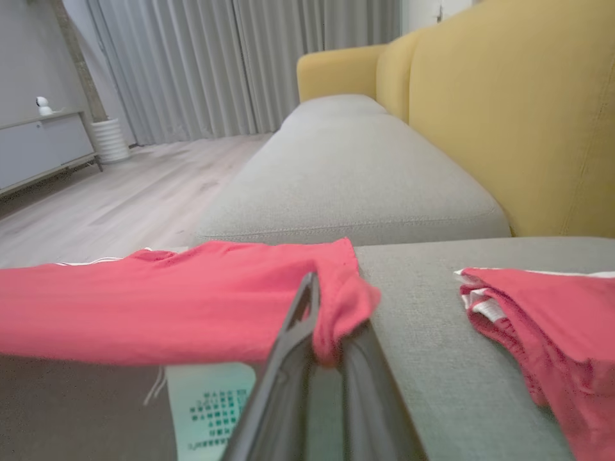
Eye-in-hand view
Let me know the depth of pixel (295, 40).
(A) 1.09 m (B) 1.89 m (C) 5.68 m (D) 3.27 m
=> D
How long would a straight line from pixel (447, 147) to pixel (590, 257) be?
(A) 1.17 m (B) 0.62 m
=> B
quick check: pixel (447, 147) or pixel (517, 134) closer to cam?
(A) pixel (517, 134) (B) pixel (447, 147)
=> A
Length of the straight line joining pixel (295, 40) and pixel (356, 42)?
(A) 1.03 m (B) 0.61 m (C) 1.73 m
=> B
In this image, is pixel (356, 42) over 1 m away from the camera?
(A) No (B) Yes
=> B
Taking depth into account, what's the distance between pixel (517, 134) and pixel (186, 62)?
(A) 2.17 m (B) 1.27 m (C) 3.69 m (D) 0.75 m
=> C
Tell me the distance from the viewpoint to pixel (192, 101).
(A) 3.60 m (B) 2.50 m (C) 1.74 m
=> A
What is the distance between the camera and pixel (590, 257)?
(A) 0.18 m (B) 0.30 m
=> B
